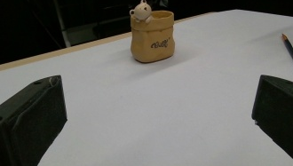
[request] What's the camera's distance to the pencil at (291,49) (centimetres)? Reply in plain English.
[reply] From the viewpoint of this photo, the pencil at (291,49) is 34.1 centimetres away.
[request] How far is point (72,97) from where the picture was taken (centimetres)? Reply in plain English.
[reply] In camera coordinates, point (72,97) has a depth of 27.8 centimetres.
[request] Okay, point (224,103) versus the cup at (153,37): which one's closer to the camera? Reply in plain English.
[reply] Of point (224,103) and the cup at (153,37), the one in front from the camera's view is point (224,103).
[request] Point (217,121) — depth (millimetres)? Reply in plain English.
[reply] From the lens, point (217,121) is about 214 millimetres away.
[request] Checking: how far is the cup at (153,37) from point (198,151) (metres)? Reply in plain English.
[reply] The Euclidean distance from the cup at (153,37) to point (198,151) measures 0.208 metres.
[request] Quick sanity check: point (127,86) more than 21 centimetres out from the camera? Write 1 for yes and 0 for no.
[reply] 1
